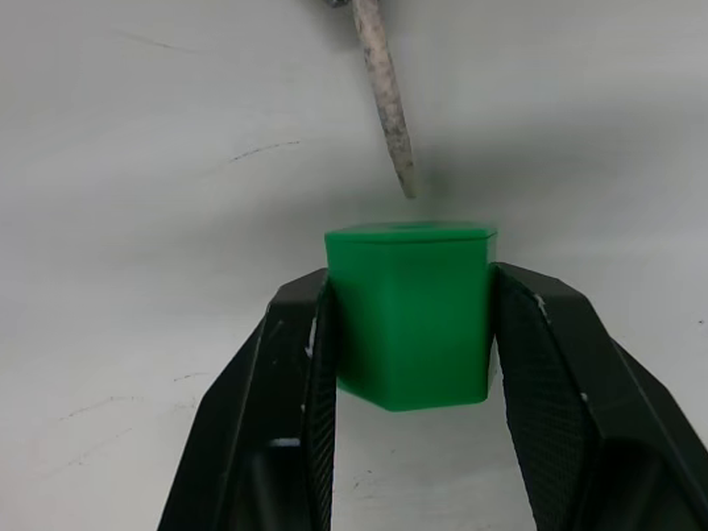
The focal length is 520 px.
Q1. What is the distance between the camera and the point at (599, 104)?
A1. 107 mm

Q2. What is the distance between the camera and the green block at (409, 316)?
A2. 84 mm

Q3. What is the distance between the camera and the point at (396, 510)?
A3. 107 mm

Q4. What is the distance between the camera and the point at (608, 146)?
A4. 108 mm

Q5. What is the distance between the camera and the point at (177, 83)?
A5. 105 mm

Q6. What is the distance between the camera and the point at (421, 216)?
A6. 106 mm

